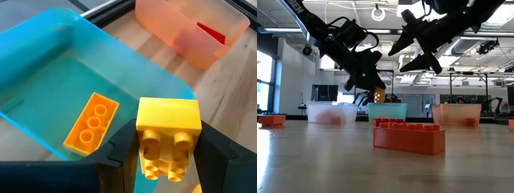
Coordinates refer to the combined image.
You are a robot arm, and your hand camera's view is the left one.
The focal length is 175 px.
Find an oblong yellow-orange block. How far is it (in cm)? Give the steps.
Pixel: (92, 127)
Edges: (78, 152), (105, 97)
Span in pixels = √((105 - 78)² + (152 - 97)²) = 61 px
Actual span ≈ 6.5 cm
Depth = focal length · actual span / span in pixels = 175 · 6.5 / 61 = 18.6 cm
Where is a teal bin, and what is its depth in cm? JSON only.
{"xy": [40, 58], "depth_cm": 21.0}
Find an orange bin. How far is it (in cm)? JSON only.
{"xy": [191, 29], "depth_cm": 26.2}
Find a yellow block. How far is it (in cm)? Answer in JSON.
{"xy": [168, 136], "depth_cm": 8.7}
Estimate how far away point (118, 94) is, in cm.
23.6
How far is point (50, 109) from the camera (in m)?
0.200
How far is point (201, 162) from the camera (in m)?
0.081
